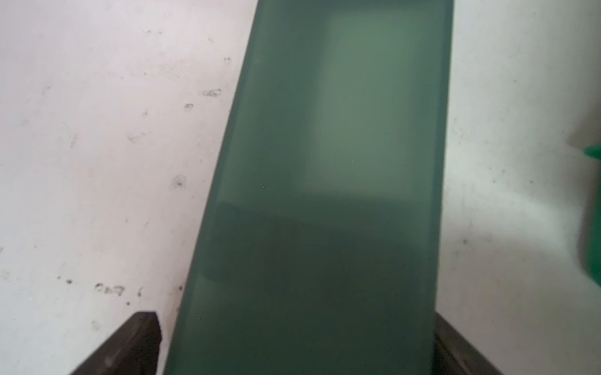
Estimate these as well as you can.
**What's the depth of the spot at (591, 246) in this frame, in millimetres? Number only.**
100

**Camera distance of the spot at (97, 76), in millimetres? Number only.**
131

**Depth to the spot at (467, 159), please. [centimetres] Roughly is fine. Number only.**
11

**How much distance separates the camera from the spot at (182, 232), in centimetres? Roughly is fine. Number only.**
11

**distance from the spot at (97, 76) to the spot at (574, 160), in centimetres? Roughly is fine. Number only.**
19

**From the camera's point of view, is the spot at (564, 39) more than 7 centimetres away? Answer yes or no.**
Yes

